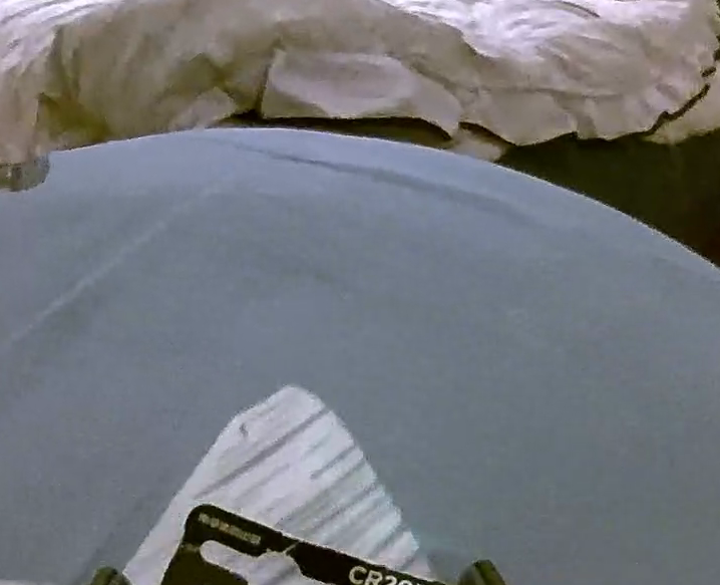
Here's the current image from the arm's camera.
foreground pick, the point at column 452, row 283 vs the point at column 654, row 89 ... The point at column 452, row 283
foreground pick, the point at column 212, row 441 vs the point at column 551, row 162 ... The point at column 212, row 441
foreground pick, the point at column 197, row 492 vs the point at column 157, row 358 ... The point at column 197, row 492
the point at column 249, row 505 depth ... 12.8 cm
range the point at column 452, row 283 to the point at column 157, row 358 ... 8.8 cm
